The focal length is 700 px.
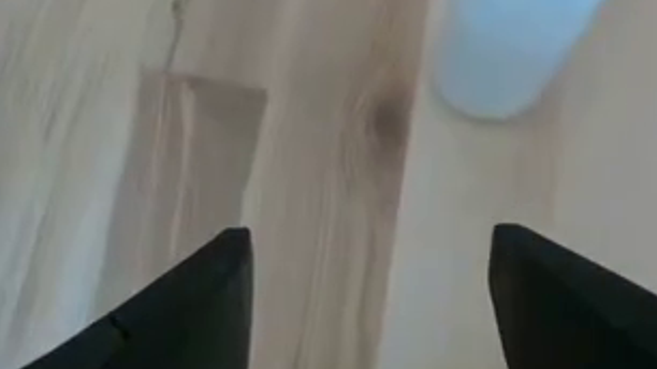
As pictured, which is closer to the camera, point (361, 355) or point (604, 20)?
point (361, 355)

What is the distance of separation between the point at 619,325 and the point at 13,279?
163 millimetres

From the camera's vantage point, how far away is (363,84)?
21.5 centimetres

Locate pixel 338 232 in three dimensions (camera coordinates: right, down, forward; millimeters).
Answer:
(2, 13, 198)

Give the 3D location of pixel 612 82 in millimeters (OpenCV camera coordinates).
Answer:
(90, -32, 220)

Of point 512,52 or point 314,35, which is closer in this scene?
point 512,52

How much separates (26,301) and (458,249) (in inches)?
4.67

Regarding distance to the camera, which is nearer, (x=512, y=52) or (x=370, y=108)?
(x=512, y=52)

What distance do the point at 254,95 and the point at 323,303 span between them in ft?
0.22

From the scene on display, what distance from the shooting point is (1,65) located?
0.21 m

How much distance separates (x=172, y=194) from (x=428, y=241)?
0.07 meters

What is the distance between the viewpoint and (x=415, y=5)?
0.23 meters

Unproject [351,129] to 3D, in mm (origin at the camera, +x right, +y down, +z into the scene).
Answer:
(6, -17, 209)

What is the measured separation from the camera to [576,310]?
8.0cm

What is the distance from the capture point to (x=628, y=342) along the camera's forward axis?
0.07m

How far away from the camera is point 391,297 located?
0.631 ft

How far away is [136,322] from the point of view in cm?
7.2

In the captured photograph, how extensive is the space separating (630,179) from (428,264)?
6.7 centimetres

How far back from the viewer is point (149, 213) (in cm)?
19.6

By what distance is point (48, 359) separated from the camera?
2.58 inches

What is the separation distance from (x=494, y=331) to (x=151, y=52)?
131 millimetres
